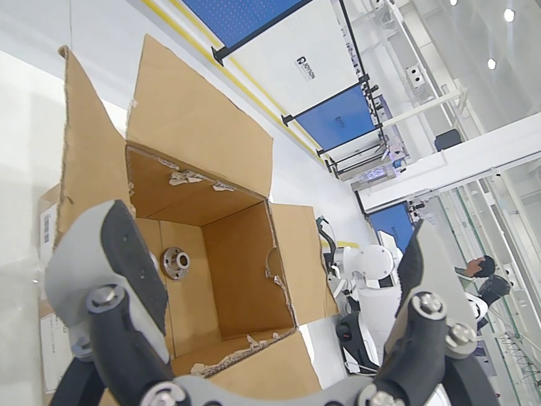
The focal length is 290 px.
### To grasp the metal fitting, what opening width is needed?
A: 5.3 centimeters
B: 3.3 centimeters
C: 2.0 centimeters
A

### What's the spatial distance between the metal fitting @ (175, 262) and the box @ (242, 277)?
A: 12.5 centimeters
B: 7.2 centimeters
A

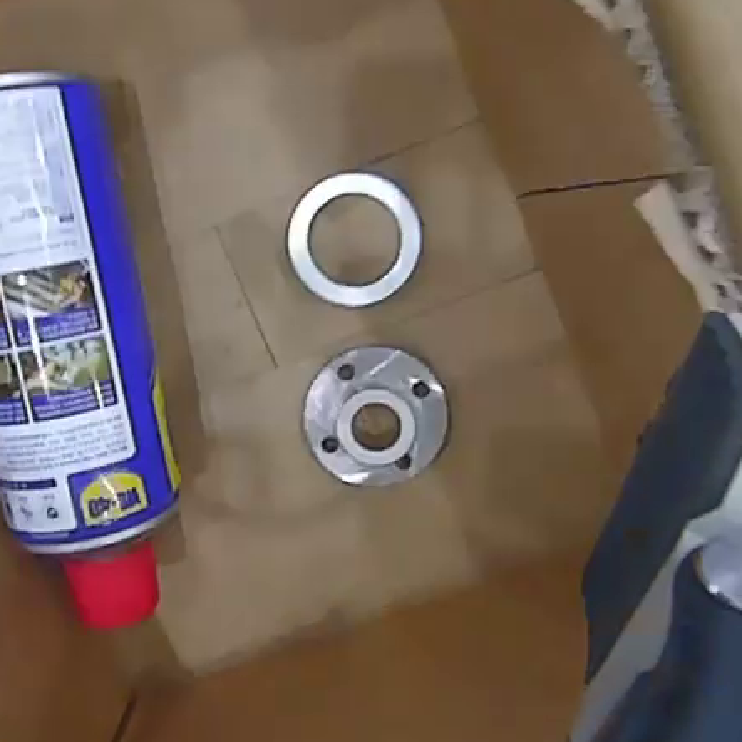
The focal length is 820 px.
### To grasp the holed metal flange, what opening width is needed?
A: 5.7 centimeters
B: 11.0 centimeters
A

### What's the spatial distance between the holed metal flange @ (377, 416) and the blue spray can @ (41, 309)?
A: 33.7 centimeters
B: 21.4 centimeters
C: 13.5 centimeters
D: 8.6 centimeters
C

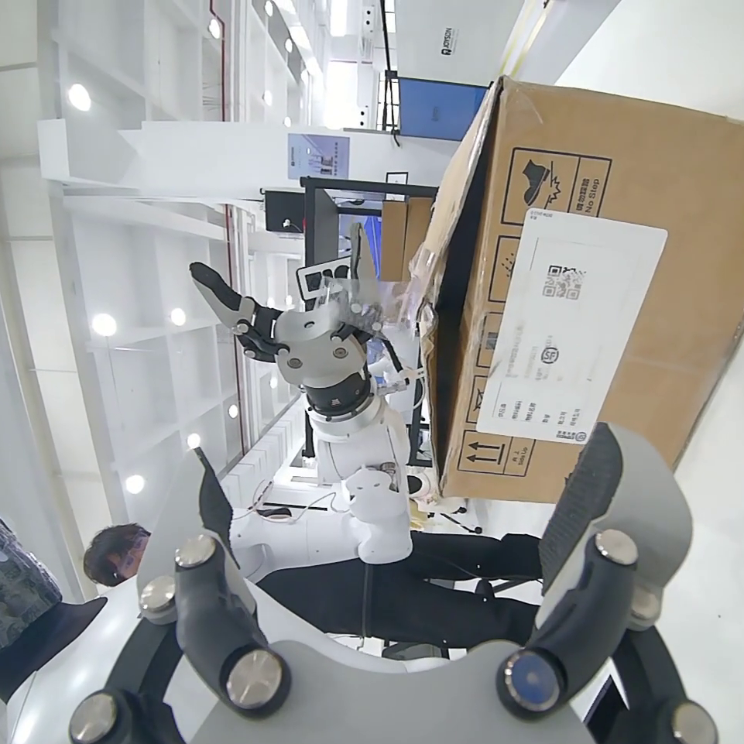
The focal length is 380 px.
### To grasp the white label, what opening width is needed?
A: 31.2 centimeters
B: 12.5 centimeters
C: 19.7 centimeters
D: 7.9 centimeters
D

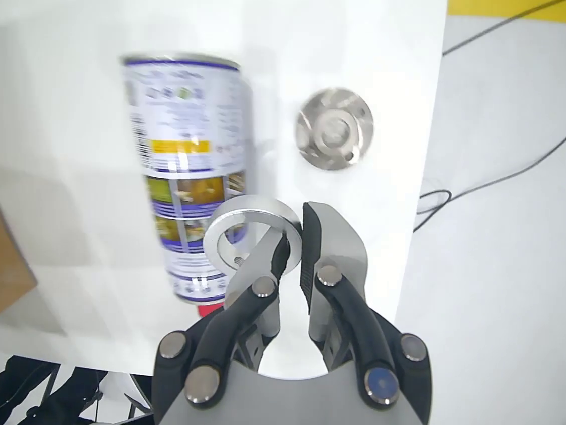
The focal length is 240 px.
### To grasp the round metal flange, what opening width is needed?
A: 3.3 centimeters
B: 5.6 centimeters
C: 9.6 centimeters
B

